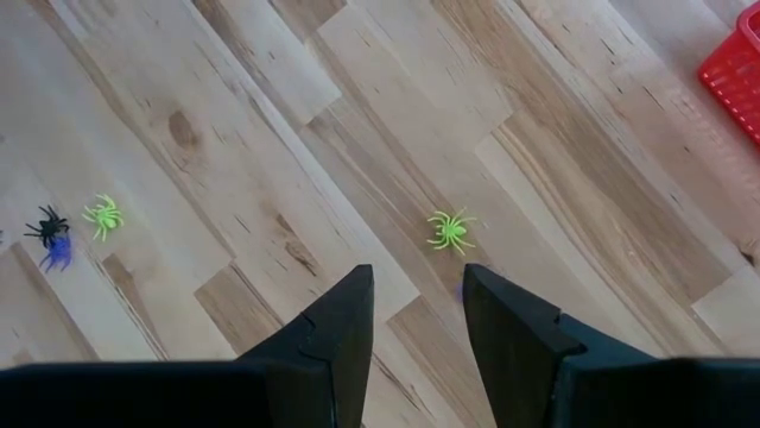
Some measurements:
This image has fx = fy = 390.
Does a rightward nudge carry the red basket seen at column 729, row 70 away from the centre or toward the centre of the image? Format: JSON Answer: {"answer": "away from the centre"}
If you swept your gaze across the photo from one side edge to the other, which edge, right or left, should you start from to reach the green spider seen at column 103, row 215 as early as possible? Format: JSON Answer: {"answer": "left"}
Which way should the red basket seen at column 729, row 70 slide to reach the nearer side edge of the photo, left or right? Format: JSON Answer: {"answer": "right"}
